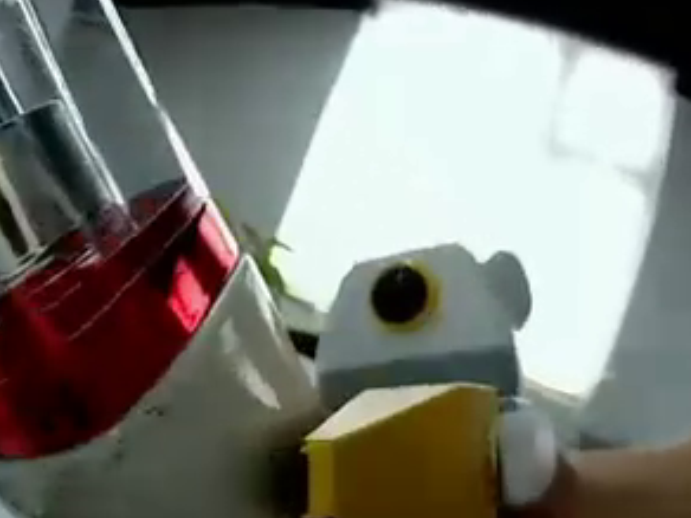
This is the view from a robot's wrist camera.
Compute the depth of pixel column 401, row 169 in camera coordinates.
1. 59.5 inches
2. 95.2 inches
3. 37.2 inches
2.

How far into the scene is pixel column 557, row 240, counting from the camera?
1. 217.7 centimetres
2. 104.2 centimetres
1.

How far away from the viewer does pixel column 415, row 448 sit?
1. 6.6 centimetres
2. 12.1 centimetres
1.

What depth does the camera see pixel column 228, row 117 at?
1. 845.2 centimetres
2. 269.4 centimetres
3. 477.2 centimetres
2.

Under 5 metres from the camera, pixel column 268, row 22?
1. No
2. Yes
2.

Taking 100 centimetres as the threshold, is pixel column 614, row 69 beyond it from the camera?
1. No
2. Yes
2.

